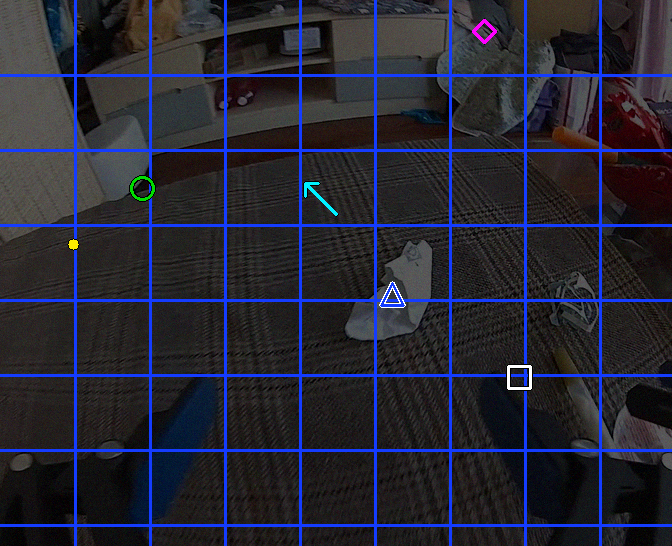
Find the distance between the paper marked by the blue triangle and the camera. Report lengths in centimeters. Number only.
25.4
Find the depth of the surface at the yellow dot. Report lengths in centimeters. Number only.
35.4
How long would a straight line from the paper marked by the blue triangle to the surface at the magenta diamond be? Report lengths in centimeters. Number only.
158.4
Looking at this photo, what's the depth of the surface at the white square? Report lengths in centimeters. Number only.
21.7
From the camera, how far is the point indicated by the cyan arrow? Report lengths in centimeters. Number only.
38.7
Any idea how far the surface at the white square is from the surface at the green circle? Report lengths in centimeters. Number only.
135.0
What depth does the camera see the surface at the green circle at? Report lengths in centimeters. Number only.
117.8
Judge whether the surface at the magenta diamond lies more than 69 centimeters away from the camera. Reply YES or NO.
YES.
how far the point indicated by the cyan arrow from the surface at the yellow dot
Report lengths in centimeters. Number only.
30.2
